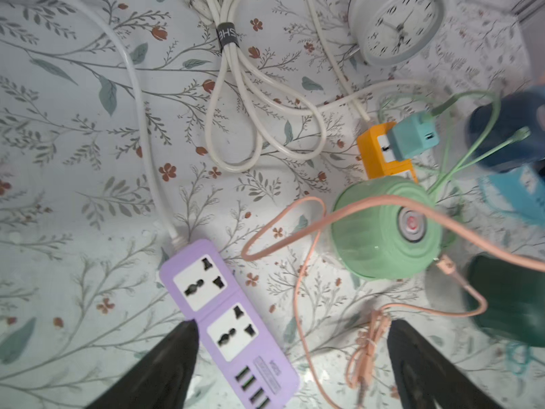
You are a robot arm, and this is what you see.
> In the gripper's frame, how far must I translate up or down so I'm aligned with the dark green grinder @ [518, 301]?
down: 8.9 centimeters
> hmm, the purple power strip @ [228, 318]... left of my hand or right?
left
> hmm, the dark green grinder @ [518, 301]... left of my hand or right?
right
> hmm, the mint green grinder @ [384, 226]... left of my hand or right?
right
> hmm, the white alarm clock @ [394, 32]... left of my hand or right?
right
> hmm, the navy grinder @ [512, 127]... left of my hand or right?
right
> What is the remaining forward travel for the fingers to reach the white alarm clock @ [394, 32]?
27.1 centimeters
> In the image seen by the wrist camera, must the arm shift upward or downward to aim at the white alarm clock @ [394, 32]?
up
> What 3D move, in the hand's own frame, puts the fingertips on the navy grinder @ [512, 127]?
right: 25.0 centimeters, up: 4.1 centimeters, forward: 21.2 centimeters
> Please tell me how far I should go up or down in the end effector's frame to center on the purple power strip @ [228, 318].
down: 9.1 centimeters
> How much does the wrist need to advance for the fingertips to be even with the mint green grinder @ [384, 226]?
8.0 centimeters
